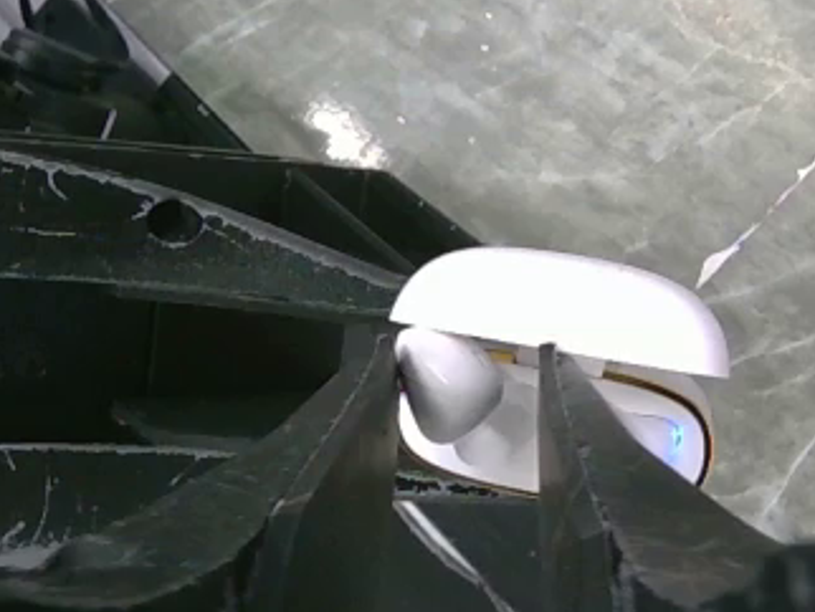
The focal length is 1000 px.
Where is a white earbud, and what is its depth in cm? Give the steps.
Pixel: (449, 378)
Opposite edges: (405, 393), (494, 364)
Apparent size = √((494 - 405)² + (393 - 364)²) = 94 px
Physical size ≈ 1.4 cm
Distance = focal length · physical size / apparent size = 1000 · 1.4 / 94 = 14.9 cm
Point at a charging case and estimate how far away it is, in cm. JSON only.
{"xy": [636, 330], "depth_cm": 14.5}
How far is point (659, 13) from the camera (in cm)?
45.2
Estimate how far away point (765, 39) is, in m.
0.439
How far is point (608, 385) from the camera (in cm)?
15.9
